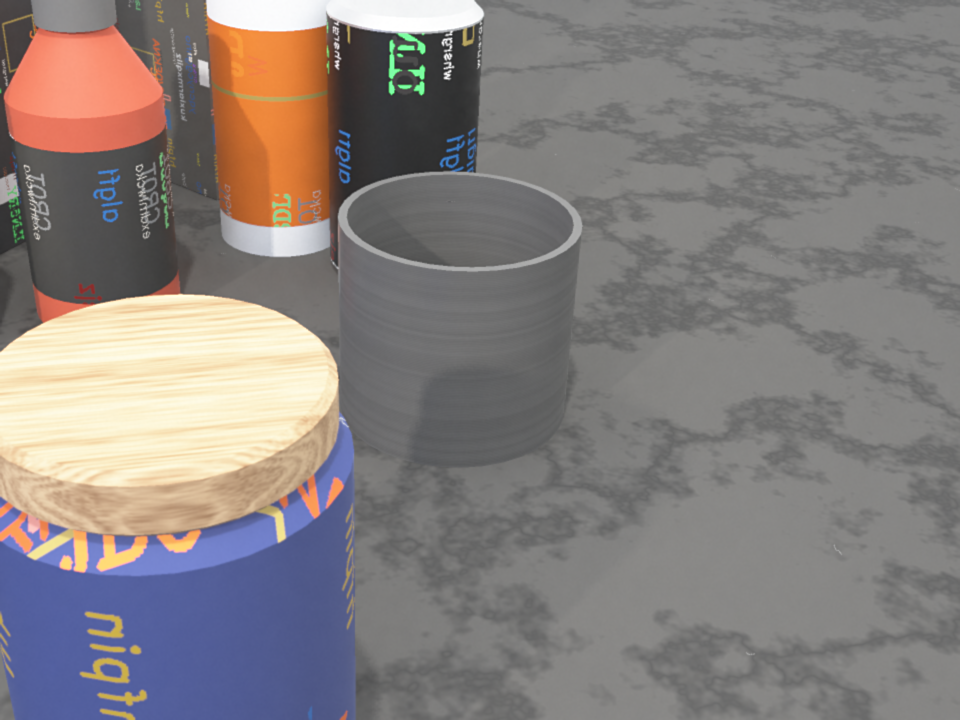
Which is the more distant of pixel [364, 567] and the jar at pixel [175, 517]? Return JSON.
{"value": "pixel [364, 567]"}

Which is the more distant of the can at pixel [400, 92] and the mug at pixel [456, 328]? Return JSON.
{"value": "can"}

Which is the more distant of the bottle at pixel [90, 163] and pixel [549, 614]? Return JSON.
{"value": "bottle at pixel [90, 163]"}

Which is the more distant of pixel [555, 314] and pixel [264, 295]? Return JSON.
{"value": "pixel [264, 295]"}

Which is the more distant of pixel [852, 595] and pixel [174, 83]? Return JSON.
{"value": "pixel [174, 83]"}

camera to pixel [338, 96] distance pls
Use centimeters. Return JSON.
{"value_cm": 50.7}

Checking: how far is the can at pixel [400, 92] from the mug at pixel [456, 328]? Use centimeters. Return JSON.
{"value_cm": 13.8}

